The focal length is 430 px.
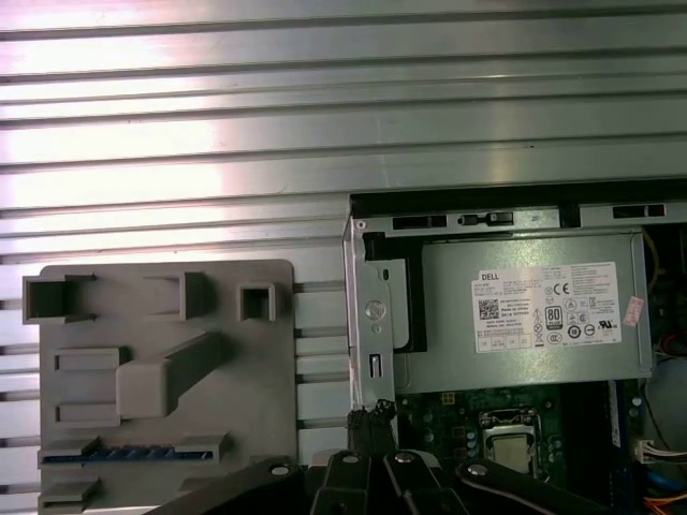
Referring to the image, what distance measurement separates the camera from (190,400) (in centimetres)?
36.4

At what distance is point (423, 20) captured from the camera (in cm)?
38.4

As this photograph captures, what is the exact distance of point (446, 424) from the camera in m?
0.353

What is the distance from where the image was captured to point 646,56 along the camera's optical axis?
38.6 centimetres

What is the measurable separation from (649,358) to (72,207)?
0.440m

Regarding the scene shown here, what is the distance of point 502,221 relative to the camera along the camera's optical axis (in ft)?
0.689

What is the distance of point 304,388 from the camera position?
37.1 centimetres

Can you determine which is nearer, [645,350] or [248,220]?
[645,350]

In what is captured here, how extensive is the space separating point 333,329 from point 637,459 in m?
0.267

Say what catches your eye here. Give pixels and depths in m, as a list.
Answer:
- computer case [369, 311]: 0.204 m
- gray tray [257, 374]: 0.366 m
- slatted table [323, 106]: 0.380 m

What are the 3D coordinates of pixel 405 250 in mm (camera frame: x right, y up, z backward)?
(31, 6, -208)

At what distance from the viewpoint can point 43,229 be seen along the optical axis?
0.373 meters

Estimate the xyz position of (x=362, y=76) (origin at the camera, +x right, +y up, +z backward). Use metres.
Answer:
(0.018, 0.168, -0.381)

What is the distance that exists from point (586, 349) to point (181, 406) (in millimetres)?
311

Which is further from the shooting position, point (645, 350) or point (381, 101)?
point (381, 101)

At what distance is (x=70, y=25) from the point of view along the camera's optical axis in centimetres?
37.9

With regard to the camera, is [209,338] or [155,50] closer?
[209,338]

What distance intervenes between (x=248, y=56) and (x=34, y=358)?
328mm
